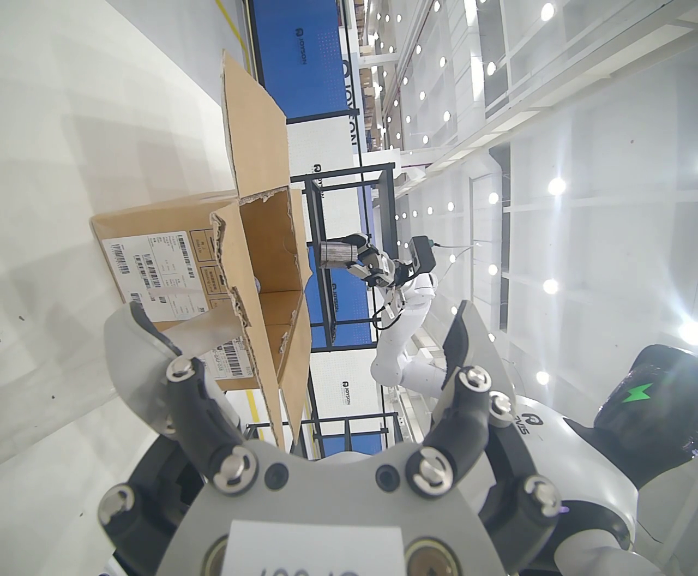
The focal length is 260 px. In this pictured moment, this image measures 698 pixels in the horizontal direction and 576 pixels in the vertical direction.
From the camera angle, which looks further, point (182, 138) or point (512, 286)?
point (512, 286)

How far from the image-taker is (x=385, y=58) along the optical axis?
561.6cm

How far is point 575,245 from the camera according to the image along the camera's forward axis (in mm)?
3691

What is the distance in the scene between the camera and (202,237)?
25.7 centimetres

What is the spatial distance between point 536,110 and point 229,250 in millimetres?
5615

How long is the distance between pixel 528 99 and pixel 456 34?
1919 millimetres

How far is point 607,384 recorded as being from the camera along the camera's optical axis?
134.48 inches

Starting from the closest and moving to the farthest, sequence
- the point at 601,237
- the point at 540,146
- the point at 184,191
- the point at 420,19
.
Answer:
the point at 184,191 < the point at 601,237 < the point at 540,146 < the point at 420,19

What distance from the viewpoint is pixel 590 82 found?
3160 mm

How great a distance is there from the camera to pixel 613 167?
311.3 centimetres

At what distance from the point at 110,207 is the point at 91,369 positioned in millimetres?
176

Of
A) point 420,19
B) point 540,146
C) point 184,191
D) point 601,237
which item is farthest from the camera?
point 420,19

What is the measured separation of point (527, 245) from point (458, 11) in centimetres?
418.3

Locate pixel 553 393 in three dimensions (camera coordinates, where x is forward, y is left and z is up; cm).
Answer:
(411.8, -364.6, -166.6)

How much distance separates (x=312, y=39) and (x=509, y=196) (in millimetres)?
4058

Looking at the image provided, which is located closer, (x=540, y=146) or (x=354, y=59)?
(x=354, y=59)

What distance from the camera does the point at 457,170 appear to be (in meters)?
5.60

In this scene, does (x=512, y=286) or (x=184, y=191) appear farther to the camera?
(x=512, y=286)

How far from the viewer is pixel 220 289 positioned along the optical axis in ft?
0.92

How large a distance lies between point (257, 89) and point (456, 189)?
6410 millimetres

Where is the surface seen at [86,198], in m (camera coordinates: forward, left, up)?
(0.251, 0.252, 0.096)

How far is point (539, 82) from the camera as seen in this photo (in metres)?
3.49

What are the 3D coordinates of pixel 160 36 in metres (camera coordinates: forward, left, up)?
(1.315, 0.967, 1.430)
